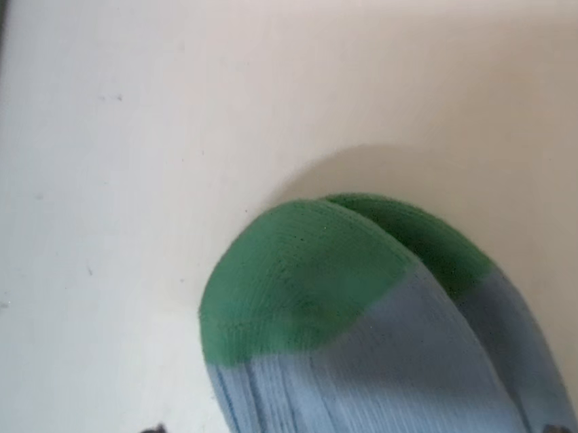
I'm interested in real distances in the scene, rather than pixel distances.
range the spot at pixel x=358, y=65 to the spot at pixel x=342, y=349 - 0.081 m
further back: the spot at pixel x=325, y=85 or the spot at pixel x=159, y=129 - the spot at pixel x=159, y=129
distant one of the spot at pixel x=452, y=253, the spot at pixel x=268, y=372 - the spot at pixel x=268, y=372
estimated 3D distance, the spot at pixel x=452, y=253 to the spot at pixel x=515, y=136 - 0.039 m
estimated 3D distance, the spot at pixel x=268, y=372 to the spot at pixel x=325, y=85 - 0.085 m
